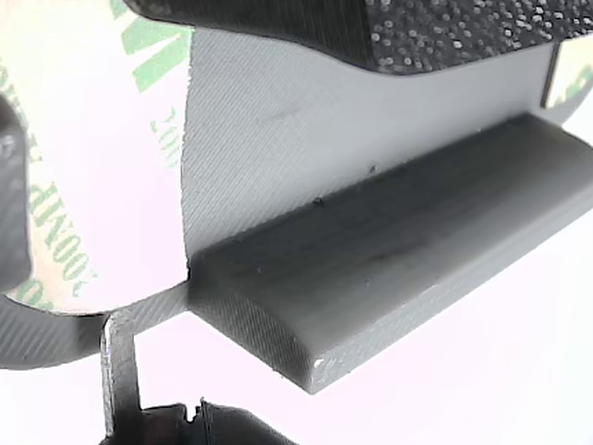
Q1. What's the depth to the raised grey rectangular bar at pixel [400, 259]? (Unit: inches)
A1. About 4.9 in.

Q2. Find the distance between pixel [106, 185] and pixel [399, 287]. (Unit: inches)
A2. 1.6 in

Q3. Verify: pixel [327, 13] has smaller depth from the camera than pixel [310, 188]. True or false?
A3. true

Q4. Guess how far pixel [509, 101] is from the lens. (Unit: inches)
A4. Depth: 6.5 in.

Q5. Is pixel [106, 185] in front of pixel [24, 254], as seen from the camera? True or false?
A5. false

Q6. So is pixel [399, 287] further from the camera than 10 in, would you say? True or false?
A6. false

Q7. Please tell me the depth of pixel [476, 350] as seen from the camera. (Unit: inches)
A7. Estimated at 14.8 in.

